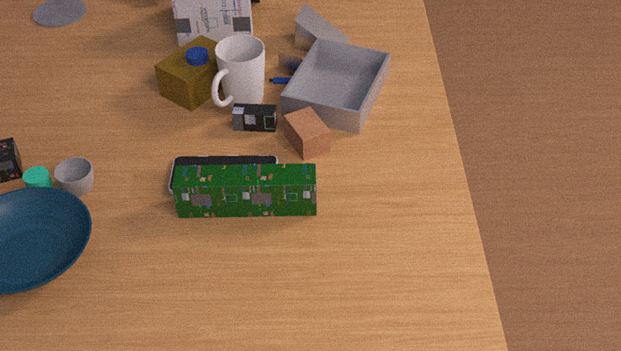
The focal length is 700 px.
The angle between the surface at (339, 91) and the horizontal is 0 degrees.
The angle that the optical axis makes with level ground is 45 degrees.
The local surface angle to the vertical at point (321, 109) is 0 degrees.
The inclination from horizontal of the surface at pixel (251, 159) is 0 degrees.
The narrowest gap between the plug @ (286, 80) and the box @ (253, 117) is 9.8 centimeters.
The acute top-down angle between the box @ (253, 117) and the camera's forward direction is 85 degrees.
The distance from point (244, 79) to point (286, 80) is 11.6 centimeters.
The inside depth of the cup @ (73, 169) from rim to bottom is 3.4 centimeters.
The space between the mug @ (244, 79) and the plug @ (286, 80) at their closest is 2.4 centimeters.
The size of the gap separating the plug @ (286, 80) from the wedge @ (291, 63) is 0.8 centimeters.
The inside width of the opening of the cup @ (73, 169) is 5.1 centimeters.
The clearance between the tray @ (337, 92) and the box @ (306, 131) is 0.9 centimeters.
